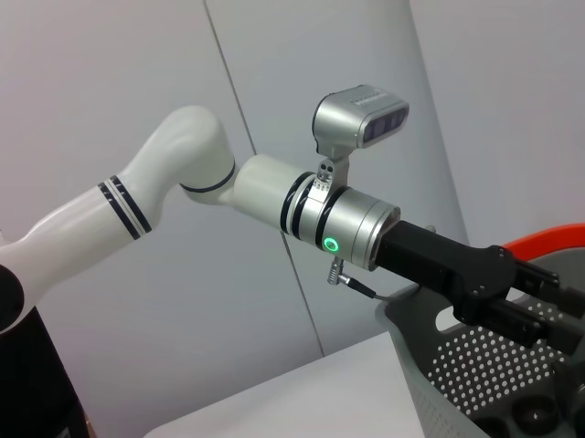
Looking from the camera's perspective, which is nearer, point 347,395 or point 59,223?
point 59,223

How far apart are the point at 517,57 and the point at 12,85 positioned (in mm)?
702

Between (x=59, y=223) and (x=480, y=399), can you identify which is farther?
(x=480, y=399)

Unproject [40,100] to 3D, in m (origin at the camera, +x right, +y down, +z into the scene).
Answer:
(-0.381, -0.181, 0.827)

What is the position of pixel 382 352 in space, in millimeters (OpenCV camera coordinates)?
(128, 198, 845)

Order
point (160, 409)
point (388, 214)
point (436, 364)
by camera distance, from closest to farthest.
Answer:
1. point (388, 214)
2. point (436, 364)
3. point (160, 409)

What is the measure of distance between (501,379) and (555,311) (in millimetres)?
93

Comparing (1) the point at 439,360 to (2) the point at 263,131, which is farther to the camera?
(2) the point at 263,131

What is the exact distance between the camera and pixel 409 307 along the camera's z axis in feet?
1.832

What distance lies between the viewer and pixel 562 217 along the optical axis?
70.5 centimetres

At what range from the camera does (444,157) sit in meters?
0.911

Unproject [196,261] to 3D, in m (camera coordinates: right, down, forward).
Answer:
(-0.164, 0.063, 0.891)

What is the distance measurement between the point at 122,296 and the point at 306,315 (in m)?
0.302

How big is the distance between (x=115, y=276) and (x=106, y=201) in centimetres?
42.4

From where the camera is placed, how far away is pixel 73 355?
0.908 metres

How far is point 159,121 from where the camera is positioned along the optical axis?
852mm

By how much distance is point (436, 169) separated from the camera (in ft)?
3.003

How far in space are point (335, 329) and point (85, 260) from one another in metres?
0.539

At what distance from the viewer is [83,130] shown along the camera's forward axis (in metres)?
0.843

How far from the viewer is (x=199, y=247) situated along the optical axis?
2.908 ft

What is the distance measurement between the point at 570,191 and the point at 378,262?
33.8 cm

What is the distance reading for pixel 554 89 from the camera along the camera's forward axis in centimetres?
66.2

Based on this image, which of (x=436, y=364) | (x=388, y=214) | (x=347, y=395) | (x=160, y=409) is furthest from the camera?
(x=160, y=409)
